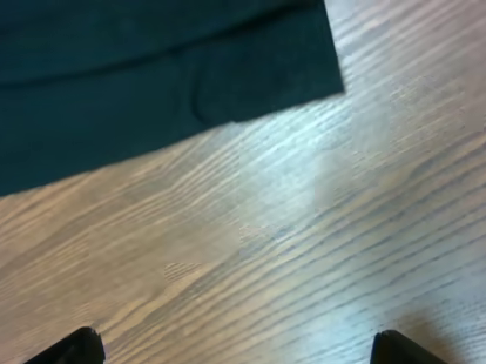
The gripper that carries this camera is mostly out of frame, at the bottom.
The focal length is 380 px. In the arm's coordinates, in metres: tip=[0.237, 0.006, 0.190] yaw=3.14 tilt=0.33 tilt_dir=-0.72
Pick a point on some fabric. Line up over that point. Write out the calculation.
Fabric: at (24, 92)
Spot straight below the gripper: (306, 202)
Offset right in the picture ~ -0.249 m
Offset up in the picture ~ 0.086 m
Picture right, in the arm's axes = (cos(yaw), sin(yaw)) = (cos(3.14), sin(3.14)) = (-1.000, 0.002)
Picture up, in the arm's axes = (-sin(yaw), cos(yaw)) = (-0.002, -1.000)
Move = offset right * picture right + offset up * picture up = -0.249 * (-1.000, 0.002) + 0.086 * (-0.002, -1.000) = (0.249, -0.086) m
Target = tip + move = (0.237, 0.006) + (0.249, -0.086) = (0.486, -0.080) m
Distance to move = sqrt(0.249**2 + (-0.086)**2) = 0.263 m
Already lined up (within 0.02 m)? 0.263 >= 0.02, so no
